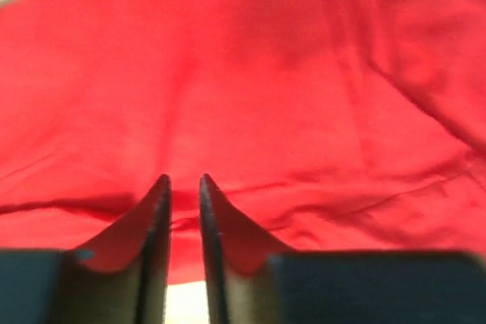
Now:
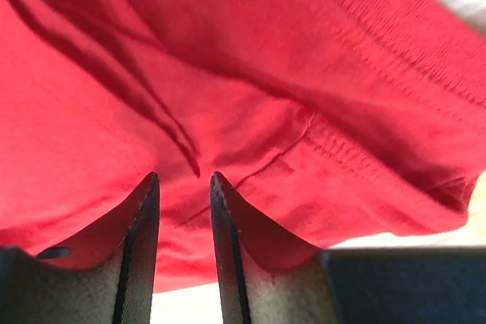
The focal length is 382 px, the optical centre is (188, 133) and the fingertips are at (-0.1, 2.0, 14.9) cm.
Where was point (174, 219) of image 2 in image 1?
[326, 214]
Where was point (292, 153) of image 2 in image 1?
[451, 182]
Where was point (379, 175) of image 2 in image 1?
out of view
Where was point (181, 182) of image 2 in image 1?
[350, 185]
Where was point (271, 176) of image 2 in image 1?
[425, 196]
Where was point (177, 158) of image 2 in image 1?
[356, 166]
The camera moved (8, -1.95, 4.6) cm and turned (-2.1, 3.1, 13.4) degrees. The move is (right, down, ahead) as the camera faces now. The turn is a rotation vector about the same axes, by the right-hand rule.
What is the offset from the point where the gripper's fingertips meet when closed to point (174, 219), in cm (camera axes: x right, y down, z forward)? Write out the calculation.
Match in image 1: (326, 214)
Lens distortion: small
Corrected for the turn = (326, 214) rotated by (2.1, -3.1, -13.4) degrees = (315, 167)
Parallax in x = 315 − 174 = 141 px
Pixels from centre = 315 − 188 = 127 px
Depth = (focal length × move right − pixels from centre × move ahead) / parallax = (382 × 8 − 127 × 4.6) / 141 = (3056 − 584.2) / 141 = 2471.8 / 141 = 17.5 cm
Right of the camera = (x − centre x) × depth / focal length = (174 − 188) × 17.5 / 382 = -0.6 cm
Down from the camera = (y − centre y) × depth / focal length = (219 − 133) × 17.5 / 382 = 3.9 cm
Offset = (right, down, depth) − fingertips = (-0.6, 3.9, 17.5) − (-0.1, 2.0, 14.9) = (-0.5, 1.9, 2.6) cm
Between the fingers? no
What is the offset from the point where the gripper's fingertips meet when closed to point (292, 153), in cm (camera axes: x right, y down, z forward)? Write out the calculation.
Match in image 1: (451, 182)
Lens distortion: small
Corrected for the turn = (451, 182) rotated by (2.1, -3.1, -13.4) degrees = (424, 109)
Parallax in x = 424 − 292 = 132 px
Pixels from centre = 424 − 188 = 236 px
Depth = (focal length × move right − pixels from centre × move ahead) / parallax = (382 × 8 − 236 × 4.6) / 132 = (3056 − 1085.6) / 132 = 1970.4 / 132 = 14.9 cm
Right of the camera = (x − centre x) × depth / focal length = (292 − 188) × 14.9 / 382 = 4.1 cm
Down from the camera = (y − centre y) × depth / focal length = (153 − 133) × 14.9 / 382 = 0.8 cm
Offset = (right, down, depth) − fingertips = (4.1, 0.8, 14.9) − (-0.1, 2.0, 14.9) = (4.2, -1.2, 0.0) cm
Between the fingers? maybe
